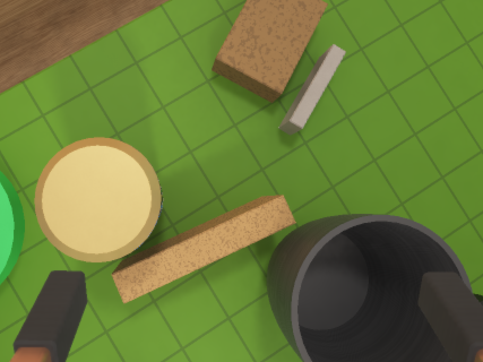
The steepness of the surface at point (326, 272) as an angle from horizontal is 0°.
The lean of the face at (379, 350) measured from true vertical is 5°.
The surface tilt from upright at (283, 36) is 90°.
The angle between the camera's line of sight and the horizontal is 81°.
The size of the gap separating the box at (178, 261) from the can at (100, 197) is 1 cm.
